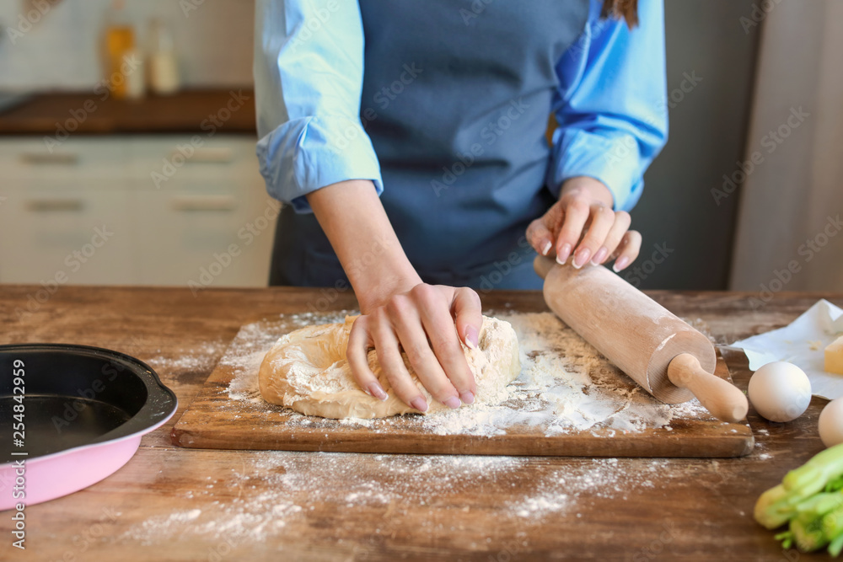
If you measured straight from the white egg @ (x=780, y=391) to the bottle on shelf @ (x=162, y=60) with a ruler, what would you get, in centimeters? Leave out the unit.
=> 170.4
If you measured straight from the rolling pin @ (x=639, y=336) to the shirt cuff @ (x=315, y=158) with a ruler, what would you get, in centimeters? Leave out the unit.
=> 33.5
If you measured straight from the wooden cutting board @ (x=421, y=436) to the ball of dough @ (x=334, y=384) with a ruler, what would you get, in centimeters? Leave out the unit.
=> 9.3
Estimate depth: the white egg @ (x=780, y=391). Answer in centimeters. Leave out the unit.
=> 78.0
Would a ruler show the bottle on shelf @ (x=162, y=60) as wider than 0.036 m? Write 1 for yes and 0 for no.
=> 1
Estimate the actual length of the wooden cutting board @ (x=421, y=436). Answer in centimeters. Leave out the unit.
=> 44.8
